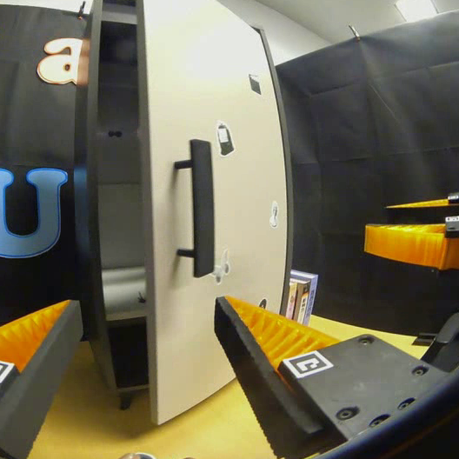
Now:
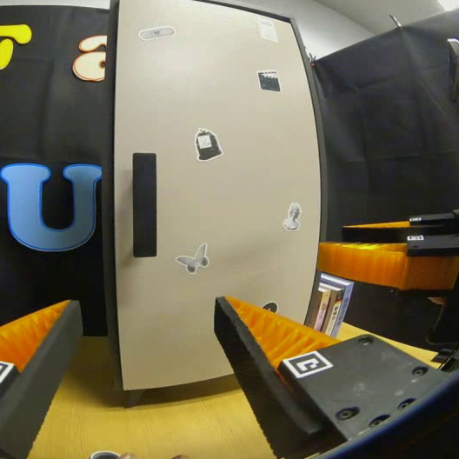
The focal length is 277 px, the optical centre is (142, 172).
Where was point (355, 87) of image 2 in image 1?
[309, 93]
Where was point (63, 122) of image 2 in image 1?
[26, 125]
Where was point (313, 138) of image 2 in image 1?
[280, 142]
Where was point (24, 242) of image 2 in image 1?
out of view
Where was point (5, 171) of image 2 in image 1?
out of view
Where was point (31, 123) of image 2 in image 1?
out of view
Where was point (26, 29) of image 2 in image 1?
out of view
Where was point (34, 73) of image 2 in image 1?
out of view
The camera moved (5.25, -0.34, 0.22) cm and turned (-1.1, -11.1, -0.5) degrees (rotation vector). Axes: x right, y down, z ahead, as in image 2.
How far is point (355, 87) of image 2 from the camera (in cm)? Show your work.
Same point in image 1: (309, 93)
Lens distortion: too large to triangulate
Depth by eye: about 103.0 cm
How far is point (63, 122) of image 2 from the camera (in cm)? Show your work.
Same point in image 1: (26, 125)
Lens distortion: too large to triangulate
Depth by eye: about 83.5 cm
